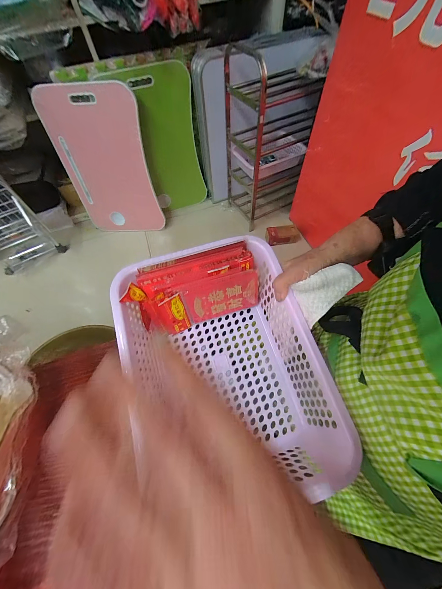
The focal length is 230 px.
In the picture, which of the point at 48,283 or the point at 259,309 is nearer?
the point at 259,309

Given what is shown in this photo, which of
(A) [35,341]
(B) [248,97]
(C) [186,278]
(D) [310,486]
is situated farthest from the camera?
(A) [35,341]

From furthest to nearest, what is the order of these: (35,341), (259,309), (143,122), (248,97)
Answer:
(35,341)
(143,122)
(248,97)
(259,309)

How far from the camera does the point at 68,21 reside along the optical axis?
79.7 cm

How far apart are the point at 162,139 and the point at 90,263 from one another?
0.789 metres

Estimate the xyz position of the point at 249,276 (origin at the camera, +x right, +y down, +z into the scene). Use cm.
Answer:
(4.4, -2.8, 34.8)

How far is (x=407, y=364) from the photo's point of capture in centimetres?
18.4

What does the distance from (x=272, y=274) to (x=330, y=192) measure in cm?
95.4

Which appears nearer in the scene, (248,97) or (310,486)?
(310,486)

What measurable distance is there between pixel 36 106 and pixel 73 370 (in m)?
1.082

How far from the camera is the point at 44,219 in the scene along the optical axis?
127.5 centimetres

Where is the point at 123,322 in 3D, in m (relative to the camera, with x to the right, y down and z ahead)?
(-0.135, 0.039, 0.313)

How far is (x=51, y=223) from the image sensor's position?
130.7 cm

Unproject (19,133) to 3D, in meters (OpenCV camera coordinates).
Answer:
(-0.792, -0.632, 0.890)

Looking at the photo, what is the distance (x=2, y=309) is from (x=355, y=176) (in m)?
1.808

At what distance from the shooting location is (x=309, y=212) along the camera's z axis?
1133mm

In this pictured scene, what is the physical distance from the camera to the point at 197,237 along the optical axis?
134.2 centimetres

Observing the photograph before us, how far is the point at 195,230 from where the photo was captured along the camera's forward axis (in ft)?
4.341

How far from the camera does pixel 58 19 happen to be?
78.1cm

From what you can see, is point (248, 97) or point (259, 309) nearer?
point (259, 309)

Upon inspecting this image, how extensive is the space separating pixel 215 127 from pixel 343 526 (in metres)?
1.437

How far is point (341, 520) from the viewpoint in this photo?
0.347 meters

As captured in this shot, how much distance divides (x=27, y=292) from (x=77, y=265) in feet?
0.916
